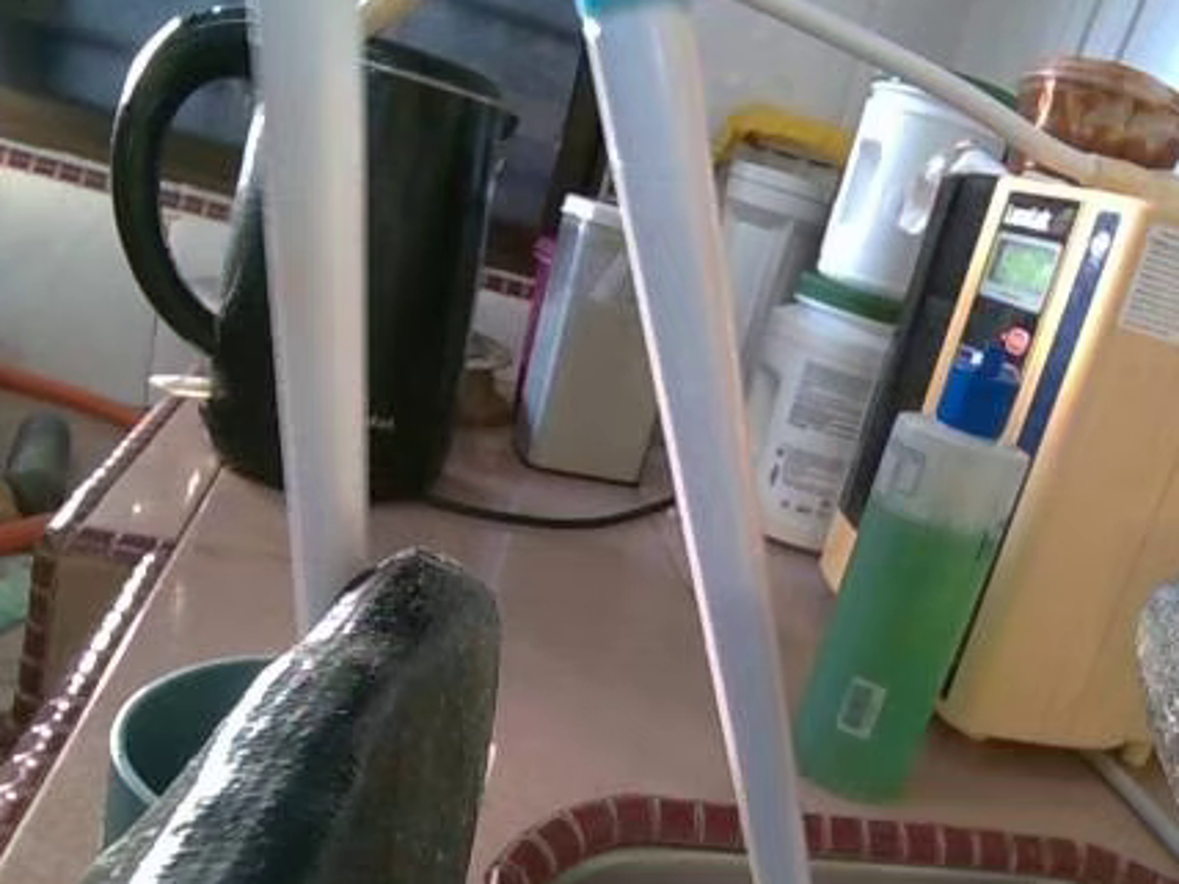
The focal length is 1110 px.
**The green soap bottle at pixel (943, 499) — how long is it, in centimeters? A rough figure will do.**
17 centimeters.

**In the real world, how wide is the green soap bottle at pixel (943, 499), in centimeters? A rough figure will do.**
6 centimeters.

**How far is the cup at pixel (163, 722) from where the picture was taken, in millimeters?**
260 millimeters.

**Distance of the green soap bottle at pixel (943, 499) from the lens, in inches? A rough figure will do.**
18 inches.

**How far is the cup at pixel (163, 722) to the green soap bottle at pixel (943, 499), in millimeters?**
309 millimeters.

